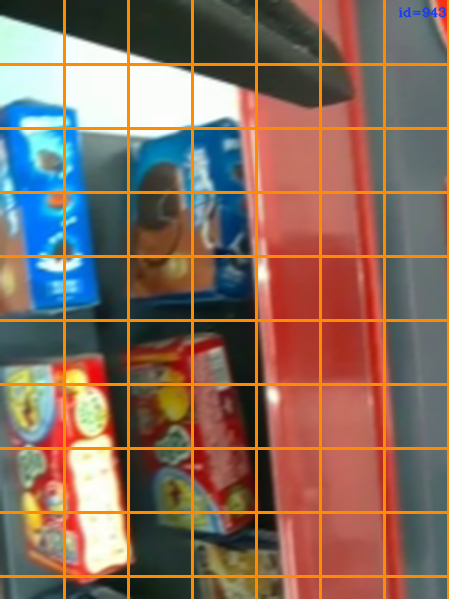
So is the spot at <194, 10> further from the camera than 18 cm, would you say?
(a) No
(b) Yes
(a) No

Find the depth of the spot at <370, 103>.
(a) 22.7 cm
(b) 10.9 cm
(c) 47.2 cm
(a) 22.7 cm

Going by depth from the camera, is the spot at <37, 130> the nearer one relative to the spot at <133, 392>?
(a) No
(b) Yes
(b) Yes

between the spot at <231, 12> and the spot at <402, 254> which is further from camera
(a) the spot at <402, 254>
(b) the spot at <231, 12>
(a) the spot at <402, 254>

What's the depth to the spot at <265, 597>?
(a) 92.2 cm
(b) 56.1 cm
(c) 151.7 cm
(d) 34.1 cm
(b) 56.1 cm

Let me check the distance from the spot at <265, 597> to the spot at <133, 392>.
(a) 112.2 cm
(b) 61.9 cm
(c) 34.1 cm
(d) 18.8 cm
(d) 18.8 cm

